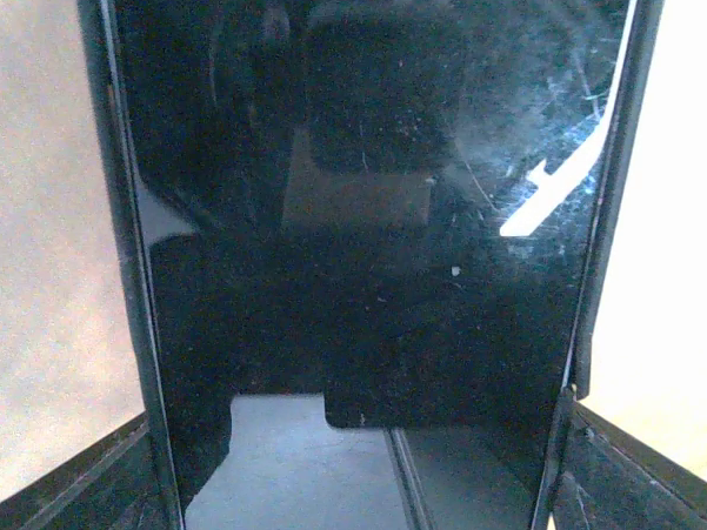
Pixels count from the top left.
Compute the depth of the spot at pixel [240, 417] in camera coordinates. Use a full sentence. From where the picture was taken, the spot at pixel [240, 417] is about 7.7 cm away.
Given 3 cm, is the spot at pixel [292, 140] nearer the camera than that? no
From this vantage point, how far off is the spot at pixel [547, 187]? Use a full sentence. The spot at pixel [547, 187] sits 6.5 cm from the camera.
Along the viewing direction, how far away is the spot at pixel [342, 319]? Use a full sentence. Along the camera's viewing axis, the spot at pixel [342, 319] is 7.1 cm out.
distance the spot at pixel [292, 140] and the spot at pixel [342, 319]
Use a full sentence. The distance of the spot at pixel [292, 140] from the spot at pixel [342, 319] is about 2.8 cm.
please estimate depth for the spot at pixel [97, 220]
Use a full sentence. The spot at pixel [97, 220] has a depth from the camera of 8.9 cm.
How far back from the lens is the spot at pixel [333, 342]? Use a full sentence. From the lens, the spot at pixel [333, 342] is about 7.3 cm away.
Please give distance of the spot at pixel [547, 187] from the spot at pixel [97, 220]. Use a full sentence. The 3D distance between the spot at pixel [547, 187] and the spot at pixel [97, 220] comes to 8.1 cm.
